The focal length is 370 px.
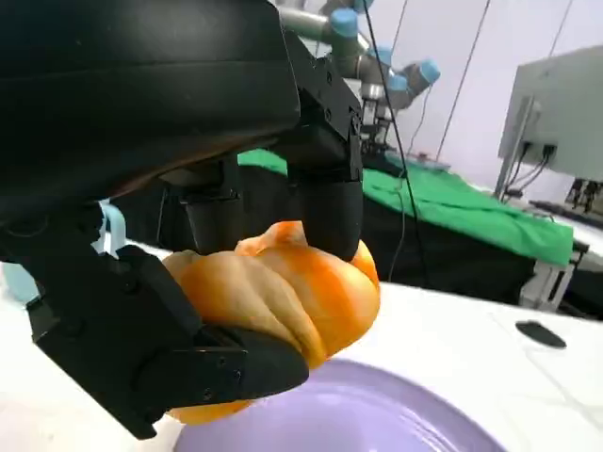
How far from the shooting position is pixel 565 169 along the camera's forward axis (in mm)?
1072

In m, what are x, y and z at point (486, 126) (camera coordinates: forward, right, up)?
(1.883, 0.920, 0.517)

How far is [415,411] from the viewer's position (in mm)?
261

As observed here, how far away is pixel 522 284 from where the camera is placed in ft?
2.380

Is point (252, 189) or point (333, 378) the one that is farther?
point (252, 189)

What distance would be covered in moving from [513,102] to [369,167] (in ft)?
2.299

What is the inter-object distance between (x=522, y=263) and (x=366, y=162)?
48.4cm

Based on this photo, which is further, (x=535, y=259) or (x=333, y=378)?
(x=535, y=259)

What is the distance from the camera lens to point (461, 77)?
183.4 centimetres

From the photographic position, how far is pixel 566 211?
1.382 meters

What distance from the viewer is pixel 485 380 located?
33.8cm

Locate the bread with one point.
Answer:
(283, 302)

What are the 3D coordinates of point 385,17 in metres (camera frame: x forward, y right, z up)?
(1.775, 0.382, 1.018)

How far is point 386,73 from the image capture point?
1.052m

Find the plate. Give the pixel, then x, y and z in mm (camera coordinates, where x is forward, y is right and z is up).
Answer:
(377,424), at (248, 48, -133)

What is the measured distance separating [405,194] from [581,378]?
42.0cm

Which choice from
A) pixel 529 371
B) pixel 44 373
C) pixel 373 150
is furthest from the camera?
pixel 373 150

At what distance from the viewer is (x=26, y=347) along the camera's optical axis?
0.252 m

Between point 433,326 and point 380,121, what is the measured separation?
84.6 cm
